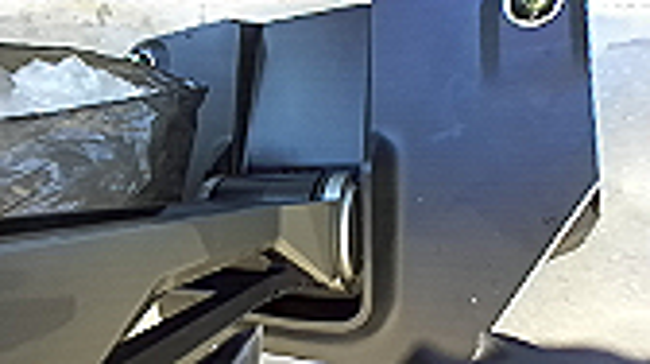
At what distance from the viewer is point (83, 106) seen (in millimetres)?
288

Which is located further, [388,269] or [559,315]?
[559,315]

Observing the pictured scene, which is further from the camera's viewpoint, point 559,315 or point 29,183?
point 559,315

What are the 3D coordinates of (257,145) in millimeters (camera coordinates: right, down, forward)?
(-97, -53, 509)

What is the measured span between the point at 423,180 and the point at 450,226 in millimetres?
61

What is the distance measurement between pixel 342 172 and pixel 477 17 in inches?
9.58

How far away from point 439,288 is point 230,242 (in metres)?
0.28

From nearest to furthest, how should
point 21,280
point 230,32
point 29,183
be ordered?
point 21,280, point 29,183, point 230,32

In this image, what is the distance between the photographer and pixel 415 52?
1.401 ft

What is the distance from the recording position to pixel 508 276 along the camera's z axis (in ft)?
1.24

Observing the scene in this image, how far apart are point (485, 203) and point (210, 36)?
0.43 metres

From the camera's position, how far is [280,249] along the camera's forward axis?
26.1 cm

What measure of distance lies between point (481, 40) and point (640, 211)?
0.44 metres

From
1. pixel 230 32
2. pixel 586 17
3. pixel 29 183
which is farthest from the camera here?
pixel 230 32

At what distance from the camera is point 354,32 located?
0.47 metres

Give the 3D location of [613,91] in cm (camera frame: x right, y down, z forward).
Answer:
(46.2, -14.5, 55.6)

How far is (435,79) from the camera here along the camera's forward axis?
0.42 meters

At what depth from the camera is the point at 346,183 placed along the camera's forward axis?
0.36 metres

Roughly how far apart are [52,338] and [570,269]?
2.286ft

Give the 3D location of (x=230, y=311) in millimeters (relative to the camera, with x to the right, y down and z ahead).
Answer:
(-57, 79, 213)

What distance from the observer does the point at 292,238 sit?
10.68 inches

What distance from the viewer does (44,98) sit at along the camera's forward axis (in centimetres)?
27.3

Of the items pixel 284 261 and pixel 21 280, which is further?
pixel 284 261
